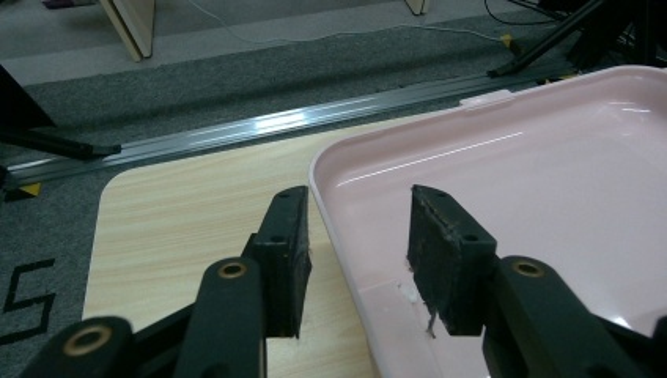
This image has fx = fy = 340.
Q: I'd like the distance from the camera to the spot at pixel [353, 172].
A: 19.2 centimetres.
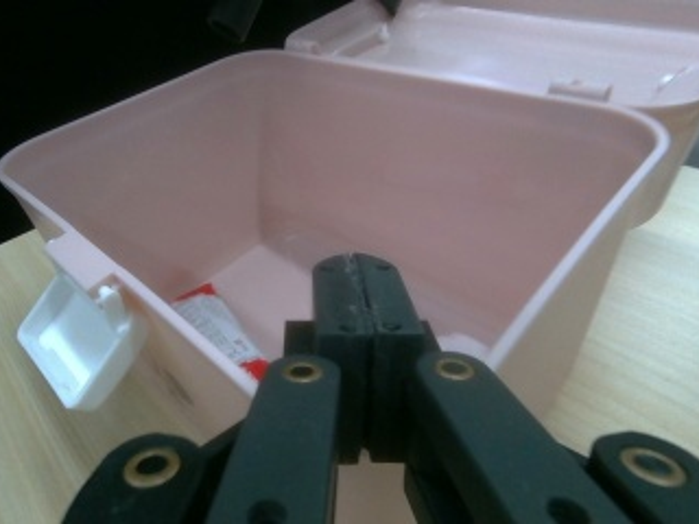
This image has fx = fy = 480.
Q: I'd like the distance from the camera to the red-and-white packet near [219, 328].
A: 26.7 centimetres.
